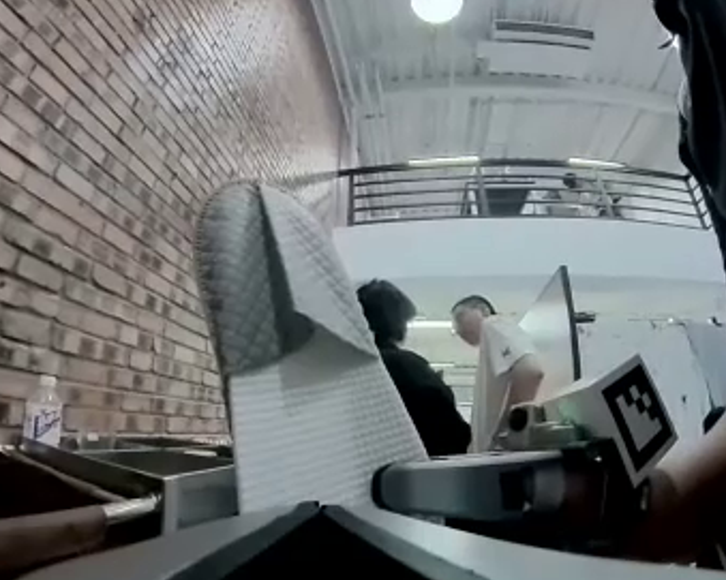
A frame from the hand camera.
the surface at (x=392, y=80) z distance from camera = 441.3cm
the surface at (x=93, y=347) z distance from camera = 62.2cm
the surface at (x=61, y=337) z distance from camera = 53.8cm
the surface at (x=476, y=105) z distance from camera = 457.1cm
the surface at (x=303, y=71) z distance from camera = 266.5cm
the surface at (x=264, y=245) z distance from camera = 19.4cm
